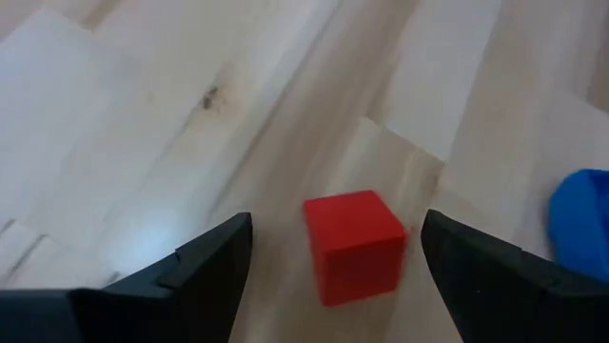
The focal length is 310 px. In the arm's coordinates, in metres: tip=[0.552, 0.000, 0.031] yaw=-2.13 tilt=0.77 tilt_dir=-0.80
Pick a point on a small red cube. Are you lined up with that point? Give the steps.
Small red cube: at (354, 245)
Where the gripper would land, going straight down: (335, 228)
Error right in the image ≈ 0.001 m
Error up in the image ≈ -0.009 m
Image right, in the arm's axes = (cos(yaw), sin(yaw)) = (cos(-2.13), sin(-2.13)) = (-0.531, -0.848)
Image up, in the arm's axes = (-sin(yaw), cos(yaw)) = (0.848, -0.531)
Move = error right * image right + error up * image up = 0.001 * (-0.531, -0.848) + (-0.009) * (0.848, -0.531) = (-0.008, 0.004) m
Goal = tip + move = (0.552, 0.000) + (-0.008, 0.004) = (0.544, 0.004) m
Distance to move = sqrt((-0.008)^2 + 0.004^2) = 0.009 m
Lined up (within 0.02 m)? 0.009 < 0.02, so yes
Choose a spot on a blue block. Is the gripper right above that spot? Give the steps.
Blue block: at (581, 224)
Where the gripper would land, going straight down: (335, 228)
Error right in the image ≈ 0.102 m
Error up in the image ≈ 0.004 m
Image right, in the arm's axes = (cos(yaw), sin(yaw)) = (cos(-2.13), sin(-2.13)) = (-0.531, -0.848)
Image up, in the arm's axes = (-sin(yaw), cos(yaw)) = (0.848, -0.531)
Move = error right * image right + error up * image up = 0.102 * (-0.531, -0.848) + 0.004 * (0.848, -0.531) = (-0.051, -0.089) m
Goal = tip + move = (0.552, 0.000) + (-0.051, -0.089) = (0.501, -0.089) m
Distance to move = sqrt((-0.051)^2 + (-0.089)^2) = 0.103 m
Lined up (within 0.02 m)? 0.103 >= 0.02, so no
